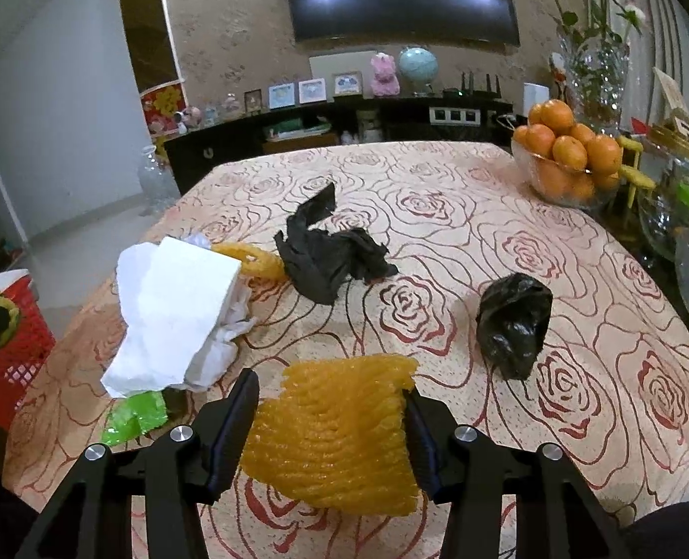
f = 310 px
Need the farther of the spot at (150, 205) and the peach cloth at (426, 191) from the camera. the spot at (150, 205)
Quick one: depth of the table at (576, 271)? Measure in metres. around 0.233 metres
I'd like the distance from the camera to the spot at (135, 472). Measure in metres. around 0.054 metres
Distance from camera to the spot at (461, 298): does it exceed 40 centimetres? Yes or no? no
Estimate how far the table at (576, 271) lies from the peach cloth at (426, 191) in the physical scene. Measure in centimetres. around 21.9 centimetres
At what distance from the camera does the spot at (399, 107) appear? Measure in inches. around 48.3 inches
